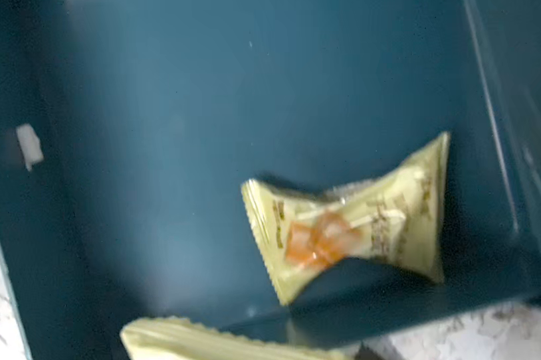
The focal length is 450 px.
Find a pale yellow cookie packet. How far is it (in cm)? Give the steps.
Location: (376, 220)
Endpoints: (260, 251), (442, 207)
Apparent size = sqrt((442 - 260)**2 + (251 - 207)**2) = 187 px
True size ~ 7.2 cm
Depth = focal length * true size / apparent size = 450 * 7.2 / 187 = 17.3 cm
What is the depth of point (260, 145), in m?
0.202
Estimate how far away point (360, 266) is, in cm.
19.4
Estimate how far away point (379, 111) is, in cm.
20.0
